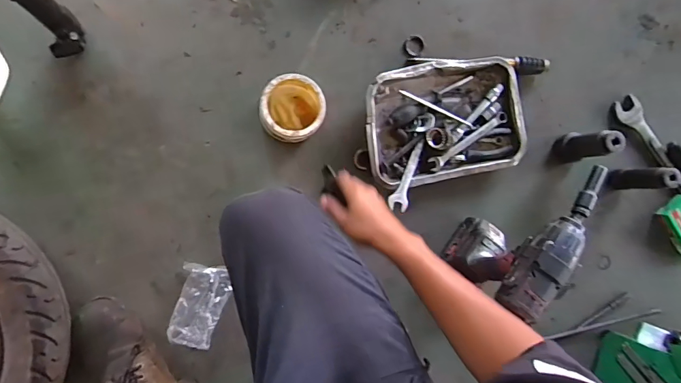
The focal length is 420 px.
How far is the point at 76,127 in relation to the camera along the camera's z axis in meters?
0.707

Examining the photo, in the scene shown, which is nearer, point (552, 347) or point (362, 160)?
point (552, 347)

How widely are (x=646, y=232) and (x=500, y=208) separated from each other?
0.369 meters

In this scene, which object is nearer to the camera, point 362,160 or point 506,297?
point 506,297

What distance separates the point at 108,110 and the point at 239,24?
26.7 cm

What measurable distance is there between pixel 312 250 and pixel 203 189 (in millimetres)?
330

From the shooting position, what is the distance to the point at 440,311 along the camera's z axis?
1.675ft

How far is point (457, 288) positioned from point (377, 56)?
46.6 centimetres

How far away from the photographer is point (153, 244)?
2.375 ft

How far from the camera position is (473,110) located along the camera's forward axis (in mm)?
805

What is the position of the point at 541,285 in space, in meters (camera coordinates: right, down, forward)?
(0.272, 0.127, 0.573)

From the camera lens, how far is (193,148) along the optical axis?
0.743 meters

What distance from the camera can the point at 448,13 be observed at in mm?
808

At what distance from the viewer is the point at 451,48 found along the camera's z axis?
2.682 ft

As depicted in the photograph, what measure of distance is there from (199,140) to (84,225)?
231mm

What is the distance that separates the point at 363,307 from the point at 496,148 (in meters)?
0.494

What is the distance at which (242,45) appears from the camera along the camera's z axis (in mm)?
739

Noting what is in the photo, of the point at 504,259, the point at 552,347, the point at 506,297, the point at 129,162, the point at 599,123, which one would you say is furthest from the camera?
the point at 599,123

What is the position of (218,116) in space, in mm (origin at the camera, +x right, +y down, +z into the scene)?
(-214, -132, 740)

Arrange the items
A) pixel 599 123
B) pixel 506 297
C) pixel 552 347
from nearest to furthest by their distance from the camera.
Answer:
pixel 552 347 < pixel 506 297 < pixel 599 123

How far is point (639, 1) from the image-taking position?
87.2 cm

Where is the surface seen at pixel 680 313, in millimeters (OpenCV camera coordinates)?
(758, 271, 944)
